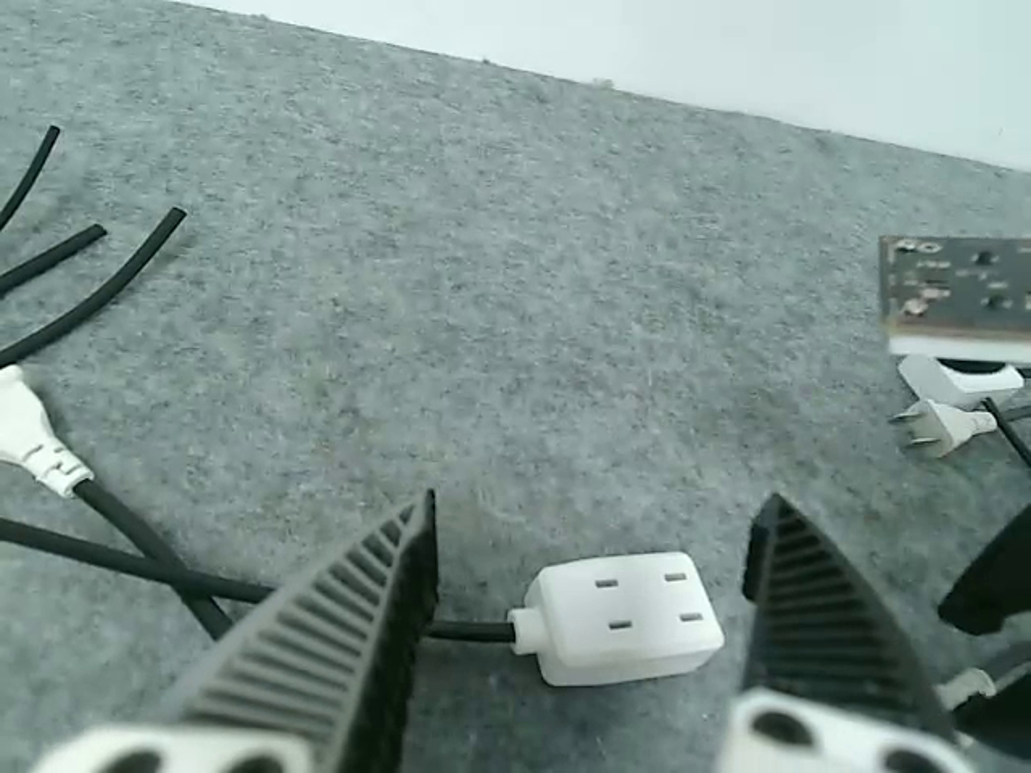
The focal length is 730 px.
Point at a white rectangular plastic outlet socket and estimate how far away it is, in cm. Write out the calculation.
Location: (621, 615)
Endpoints: (516, 632), (711, 606)
Size in pixels = sqrt((711 - 516)^2 + (632 - 606)^2) = 197 px
Real size ≈ 5.4 cm
Depth = focal length * real size / size in pixels = 730 * 5.4 / 197 = 20.0 cm
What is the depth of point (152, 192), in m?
0.277
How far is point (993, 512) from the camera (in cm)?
28.8
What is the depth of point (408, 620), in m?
0.110
